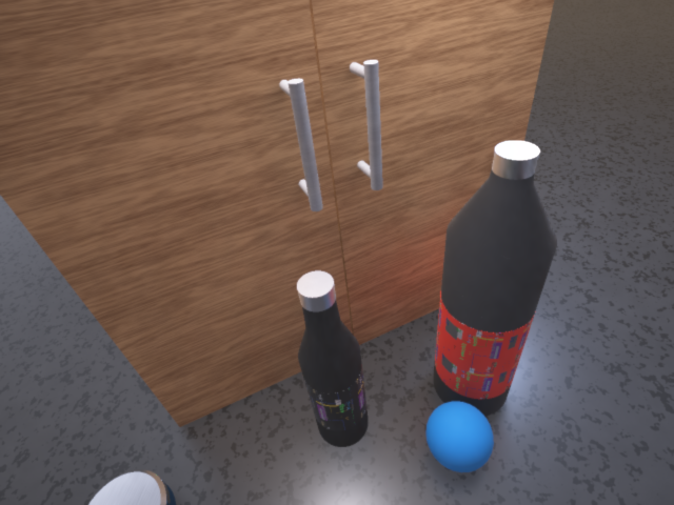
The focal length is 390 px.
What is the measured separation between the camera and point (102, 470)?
0.453 metres

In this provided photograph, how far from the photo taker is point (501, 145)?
0.294m

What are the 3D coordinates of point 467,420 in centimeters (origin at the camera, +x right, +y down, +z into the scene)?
(12.7, 16.4, 38.6)

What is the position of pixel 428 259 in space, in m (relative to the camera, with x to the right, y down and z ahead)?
(0.116, 0.009, 0.501)

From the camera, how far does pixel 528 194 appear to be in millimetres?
293

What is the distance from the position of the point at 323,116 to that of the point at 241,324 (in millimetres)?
234

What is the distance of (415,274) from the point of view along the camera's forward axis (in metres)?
0.507

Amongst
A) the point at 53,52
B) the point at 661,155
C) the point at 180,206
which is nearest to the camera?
the point at 53,52

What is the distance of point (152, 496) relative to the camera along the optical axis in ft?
1.292

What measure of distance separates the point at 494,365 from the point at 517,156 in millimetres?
211

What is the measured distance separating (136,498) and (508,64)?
56.3 cm

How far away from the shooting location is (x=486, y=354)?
37.6cm

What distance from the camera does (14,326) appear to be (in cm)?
64.8

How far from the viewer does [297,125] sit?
29.3 centimetres

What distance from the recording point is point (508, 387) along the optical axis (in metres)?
0.433

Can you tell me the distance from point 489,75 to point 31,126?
0.377 metres

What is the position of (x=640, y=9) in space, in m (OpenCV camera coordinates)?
(1.334, -1.066, 1.733)

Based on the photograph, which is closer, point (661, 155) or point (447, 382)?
point (447, 382)

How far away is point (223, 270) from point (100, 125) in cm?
16.0

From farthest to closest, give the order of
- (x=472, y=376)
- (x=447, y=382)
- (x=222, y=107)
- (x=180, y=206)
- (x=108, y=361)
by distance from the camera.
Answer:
(x=108, y=361) > (x=447, y=382) > (x=472, y=376) > (x=180, y=206) > (x=222, y=107)

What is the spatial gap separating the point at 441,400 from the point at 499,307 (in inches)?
7.57

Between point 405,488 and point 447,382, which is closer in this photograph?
point 405,488
